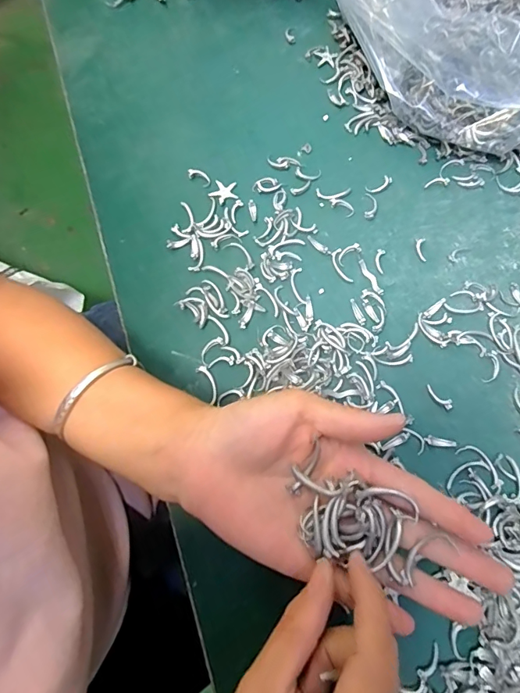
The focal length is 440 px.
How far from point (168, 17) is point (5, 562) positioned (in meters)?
0.48

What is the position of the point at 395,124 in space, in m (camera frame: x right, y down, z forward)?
(0.120, -0.198, 0.361)

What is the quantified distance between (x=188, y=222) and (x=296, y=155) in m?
0.11

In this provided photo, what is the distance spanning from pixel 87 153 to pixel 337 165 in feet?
0.75

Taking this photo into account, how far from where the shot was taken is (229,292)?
1.152 ft

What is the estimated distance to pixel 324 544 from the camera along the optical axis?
0.22m

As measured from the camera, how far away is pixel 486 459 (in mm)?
293

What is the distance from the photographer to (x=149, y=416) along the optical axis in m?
0.26

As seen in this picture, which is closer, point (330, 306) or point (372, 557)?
point (372, 557)

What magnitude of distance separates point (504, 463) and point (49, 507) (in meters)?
0.27

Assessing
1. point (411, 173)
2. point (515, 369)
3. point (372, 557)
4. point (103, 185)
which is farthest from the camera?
point (103, 185)

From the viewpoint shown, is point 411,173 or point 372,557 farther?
point 411,173

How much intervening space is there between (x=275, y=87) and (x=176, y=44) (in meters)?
0.12

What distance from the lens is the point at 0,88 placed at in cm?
141.9

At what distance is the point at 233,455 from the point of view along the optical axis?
9.10 inches

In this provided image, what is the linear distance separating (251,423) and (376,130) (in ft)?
0.94

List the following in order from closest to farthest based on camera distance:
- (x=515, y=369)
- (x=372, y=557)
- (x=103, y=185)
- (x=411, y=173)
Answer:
(x=372, y=557) < (x=515, y=369) < (x=411, y=173) < (x=103, y=185)

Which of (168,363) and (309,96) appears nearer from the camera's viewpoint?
(168,363)

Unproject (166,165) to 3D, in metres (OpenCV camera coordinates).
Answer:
(-0.081, -0.162, 0.385)

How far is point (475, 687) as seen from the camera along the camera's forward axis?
10.41 inches

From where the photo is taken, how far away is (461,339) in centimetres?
31.2

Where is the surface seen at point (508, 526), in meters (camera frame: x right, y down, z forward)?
(0.158, 0.112, 0.280)

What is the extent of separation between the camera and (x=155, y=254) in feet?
1.20
